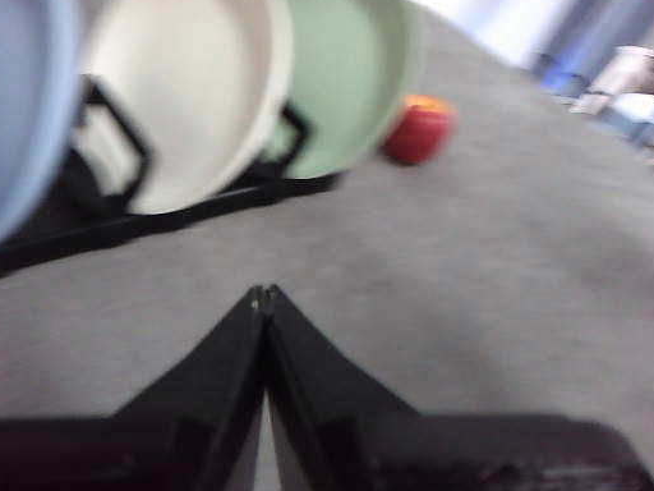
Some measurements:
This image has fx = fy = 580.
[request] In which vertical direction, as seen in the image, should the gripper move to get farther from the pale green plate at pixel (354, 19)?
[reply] Down
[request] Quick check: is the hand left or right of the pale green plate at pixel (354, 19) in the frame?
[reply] Left
